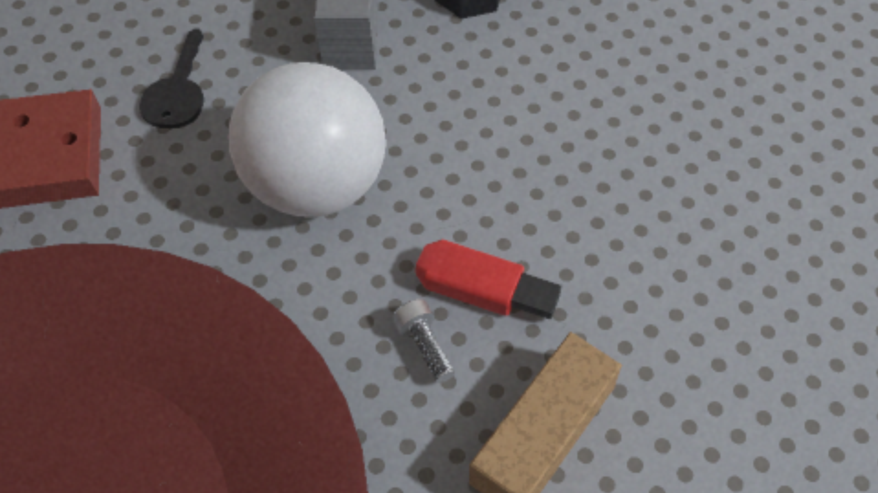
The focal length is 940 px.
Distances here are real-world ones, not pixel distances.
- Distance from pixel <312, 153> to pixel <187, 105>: 4 inches
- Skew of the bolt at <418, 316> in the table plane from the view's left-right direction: 64°
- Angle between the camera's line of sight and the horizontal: 59°
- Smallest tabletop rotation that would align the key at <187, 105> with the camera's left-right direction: 83°
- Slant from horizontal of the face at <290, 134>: 34°
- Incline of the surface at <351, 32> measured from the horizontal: 90°
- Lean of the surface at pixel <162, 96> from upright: 90°
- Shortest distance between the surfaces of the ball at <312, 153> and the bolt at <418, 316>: 2 inches
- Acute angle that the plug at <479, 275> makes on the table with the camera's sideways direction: 22°
